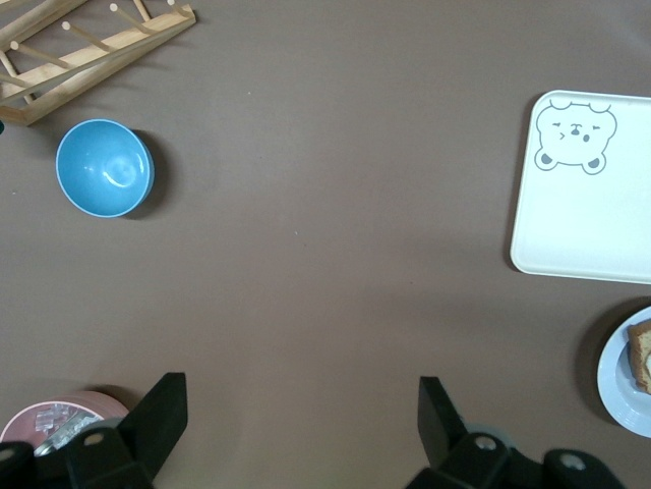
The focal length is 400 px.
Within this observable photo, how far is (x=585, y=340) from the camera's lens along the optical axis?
61.8 cm

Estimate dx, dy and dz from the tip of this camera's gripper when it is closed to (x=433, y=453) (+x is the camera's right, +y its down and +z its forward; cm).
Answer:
(4.5, 0.5, -3.6)

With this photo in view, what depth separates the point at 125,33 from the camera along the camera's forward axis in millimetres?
539

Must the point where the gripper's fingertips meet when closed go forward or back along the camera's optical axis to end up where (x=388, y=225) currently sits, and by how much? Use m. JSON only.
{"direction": "forward", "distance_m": 0.436}

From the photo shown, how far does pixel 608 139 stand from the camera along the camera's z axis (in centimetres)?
57.0

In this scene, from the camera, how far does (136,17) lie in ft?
1.872

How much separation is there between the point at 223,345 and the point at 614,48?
0.729m

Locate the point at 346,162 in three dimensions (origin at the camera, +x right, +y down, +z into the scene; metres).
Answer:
(0.026, -0.129, 0.589)

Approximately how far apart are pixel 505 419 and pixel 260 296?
0.445 metres

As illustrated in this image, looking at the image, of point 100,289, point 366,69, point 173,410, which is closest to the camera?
point 173,410

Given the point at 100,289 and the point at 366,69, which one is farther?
the point at 100,289

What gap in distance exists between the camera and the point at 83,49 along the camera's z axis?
1.750ft

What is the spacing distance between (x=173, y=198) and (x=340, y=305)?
306 mm

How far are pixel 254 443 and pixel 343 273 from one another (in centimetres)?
32.7

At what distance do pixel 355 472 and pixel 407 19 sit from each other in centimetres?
71.3

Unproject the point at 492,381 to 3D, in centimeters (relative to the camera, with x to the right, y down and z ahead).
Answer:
(26.5, 21.3, 63.2)

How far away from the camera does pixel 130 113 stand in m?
0.587

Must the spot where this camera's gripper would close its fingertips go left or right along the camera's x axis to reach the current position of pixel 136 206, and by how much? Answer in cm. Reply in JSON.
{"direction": "left", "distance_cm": 26.0}

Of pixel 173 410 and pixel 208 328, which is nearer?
pixel 173 410

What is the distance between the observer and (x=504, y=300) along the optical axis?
612 millimetres

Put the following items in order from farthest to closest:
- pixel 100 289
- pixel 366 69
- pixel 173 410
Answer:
pixel 100 289, pixel 366 69, pixel 173 410

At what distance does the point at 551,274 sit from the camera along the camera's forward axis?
598 mm

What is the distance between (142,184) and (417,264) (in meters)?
0.429

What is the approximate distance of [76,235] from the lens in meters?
0.617

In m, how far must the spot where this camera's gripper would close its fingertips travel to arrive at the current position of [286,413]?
0.531

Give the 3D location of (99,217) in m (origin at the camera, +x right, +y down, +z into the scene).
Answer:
(-0.359, -0.049, 0.612)
